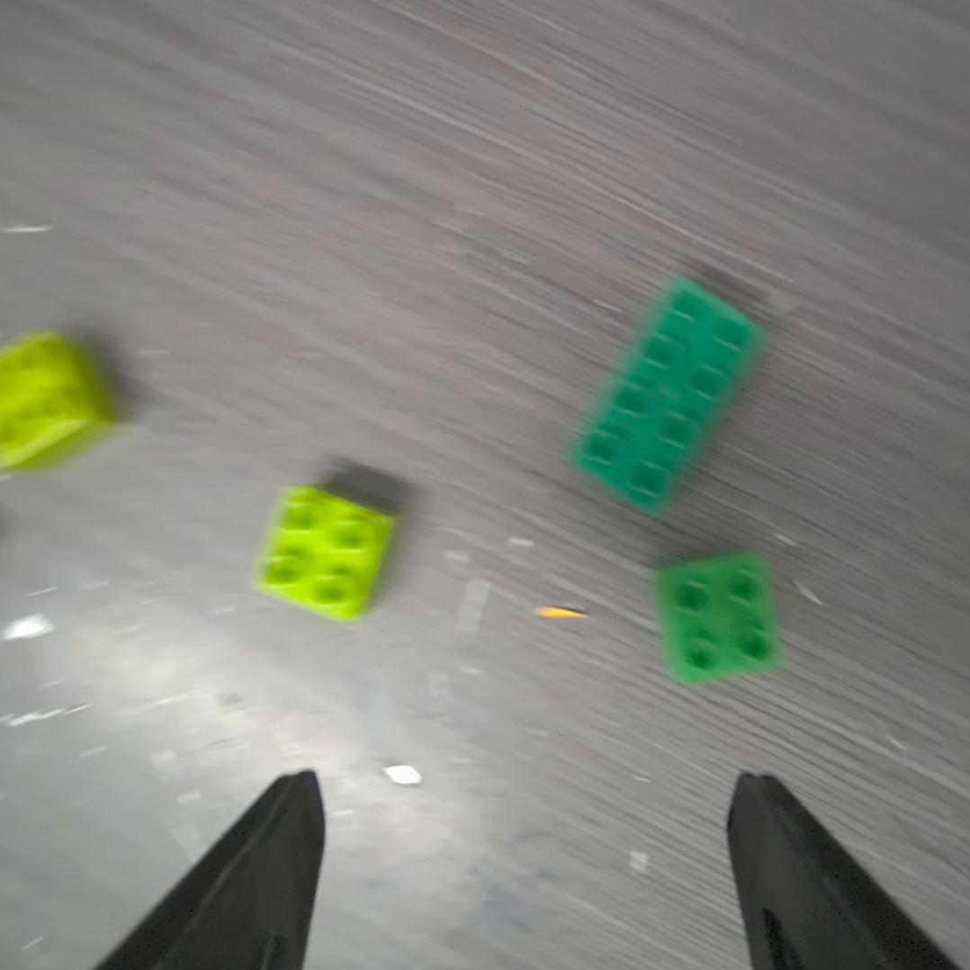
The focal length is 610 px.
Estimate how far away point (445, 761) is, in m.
0.202
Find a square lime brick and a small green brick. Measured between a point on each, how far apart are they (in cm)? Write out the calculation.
Square lime brick: pixel (326, 546), depth: about 19.0 cm
Small green brick: pixel (715, 595), depth: about 18.3 cm
Difference across the image: about 12.1 cm
Depth difference = 19.0 - 18.3 = 0.7 cm
Distance = sqrt(difference across the image^2 + depth difference^2) = sqrt(12.1^2 + 0.7^2) = 12.1 cm
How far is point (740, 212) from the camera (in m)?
0.210
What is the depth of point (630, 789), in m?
0.198
